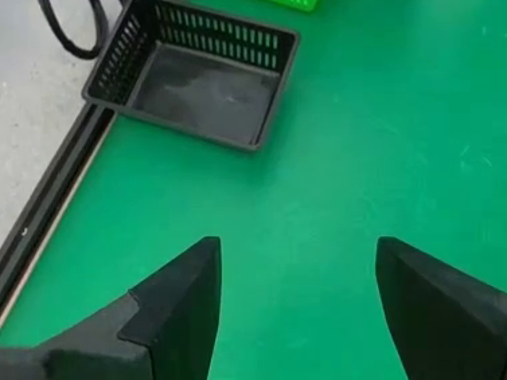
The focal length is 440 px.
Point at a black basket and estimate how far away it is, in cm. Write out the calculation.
Position in the image: (194, 66)
Endpoints: (173, 127), (207, 9)
Apparent size = √((207 − 173)² + (127 − 9)²) = 123 px
Real size ≈ 10.5 cm
Depth = focal length × real size ÷ apparent size = 440 × 10.5 ÷ 123 = 37.6 cm
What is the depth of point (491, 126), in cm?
38.6
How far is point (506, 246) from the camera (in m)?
0.355
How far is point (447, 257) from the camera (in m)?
0.355
